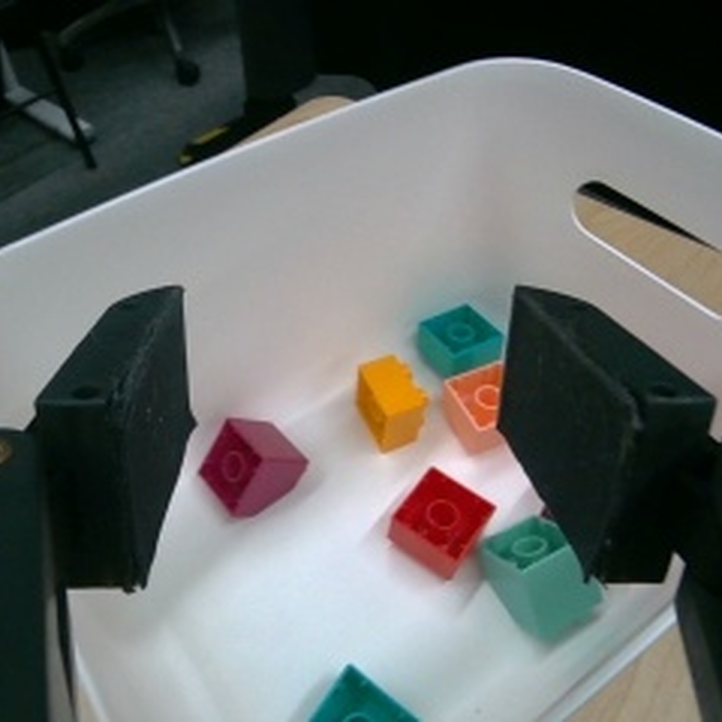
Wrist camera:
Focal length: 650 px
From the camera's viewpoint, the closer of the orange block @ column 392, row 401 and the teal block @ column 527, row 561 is the teal block.
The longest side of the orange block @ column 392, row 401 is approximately 42 mm.
